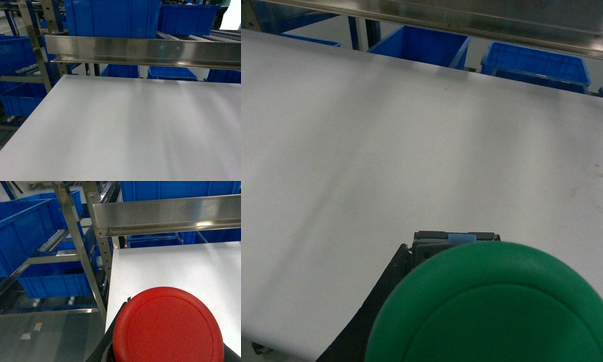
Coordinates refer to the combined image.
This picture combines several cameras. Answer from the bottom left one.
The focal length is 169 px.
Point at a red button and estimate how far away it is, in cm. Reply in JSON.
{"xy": [168, 327], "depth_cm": 6.3}
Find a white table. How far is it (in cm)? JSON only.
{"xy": [201, 266], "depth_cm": 52.5}
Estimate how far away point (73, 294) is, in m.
1.062
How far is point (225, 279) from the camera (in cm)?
48.1
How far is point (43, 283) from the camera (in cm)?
101.5
